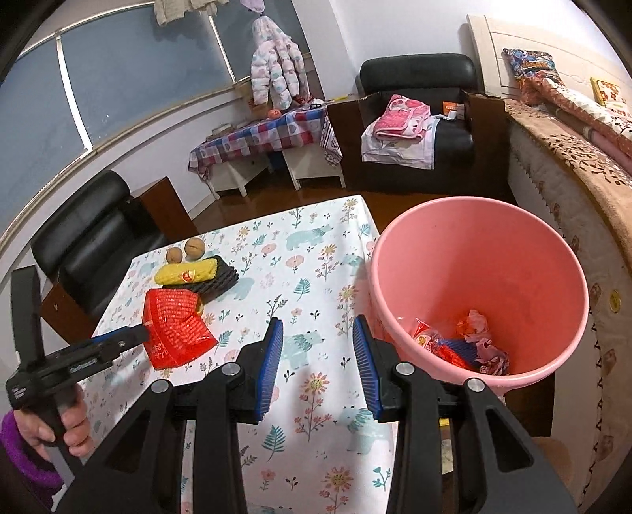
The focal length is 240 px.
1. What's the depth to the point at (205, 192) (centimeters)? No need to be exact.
Maybe 199 cm.
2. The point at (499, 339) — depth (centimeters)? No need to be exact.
Looks like 28 cm.
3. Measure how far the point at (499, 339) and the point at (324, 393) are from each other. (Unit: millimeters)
Just about 292 mm.
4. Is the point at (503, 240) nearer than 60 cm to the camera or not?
yep
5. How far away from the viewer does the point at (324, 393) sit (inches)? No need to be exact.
It's about 7 in away.
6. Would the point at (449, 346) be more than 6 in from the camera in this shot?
yep
